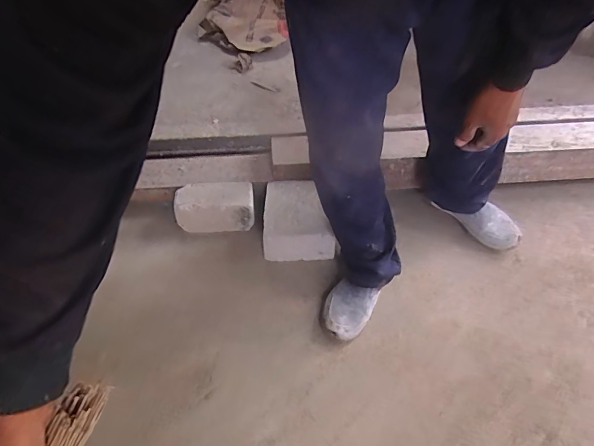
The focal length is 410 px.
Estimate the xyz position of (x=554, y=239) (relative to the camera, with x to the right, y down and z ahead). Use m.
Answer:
(0.676, 0.042, 1.077)

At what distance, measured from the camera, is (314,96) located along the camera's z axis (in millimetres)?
598

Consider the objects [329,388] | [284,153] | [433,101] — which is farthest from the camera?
[284,153]

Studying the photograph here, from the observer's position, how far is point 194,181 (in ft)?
3.56

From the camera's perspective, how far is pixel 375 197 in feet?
2.50

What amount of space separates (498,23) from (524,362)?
67.5 centimetres

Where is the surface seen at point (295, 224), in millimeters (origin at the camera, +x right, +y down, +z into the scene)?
(-5, 5, 984)

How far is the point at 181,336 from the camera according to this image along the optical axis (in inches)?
34.86

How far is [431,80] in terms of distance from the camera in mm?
701

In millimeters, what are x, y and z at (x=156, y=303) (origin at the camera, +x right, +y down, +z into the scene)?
(-316, 181, 923)

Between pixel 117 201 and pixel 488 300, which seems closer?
pixel 117 201

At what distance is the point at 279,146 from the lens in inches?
42.88

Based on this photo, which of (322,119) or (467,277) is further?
(467,277)

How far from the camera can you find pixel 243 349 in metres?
0.88

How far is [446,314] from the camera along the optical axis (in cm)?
92.5

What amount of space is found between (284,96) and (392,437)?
3.792ft

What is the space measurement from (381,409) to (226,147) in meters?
0.77

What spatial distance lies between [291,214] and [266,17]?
1.06 meters

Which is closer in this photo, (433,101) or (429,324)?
(433,101)

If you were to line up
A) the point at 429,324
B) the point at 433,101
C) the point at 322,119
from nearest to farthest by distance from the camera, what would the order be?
1. the point at 322,119
2. the point at 433,101
3. the point at 429,324

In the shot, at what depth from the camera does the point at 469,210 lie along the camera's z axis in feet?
3.35

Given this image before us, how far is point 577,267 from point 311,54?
87.8 centimetres

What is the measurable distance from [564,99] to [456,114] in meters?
1.22
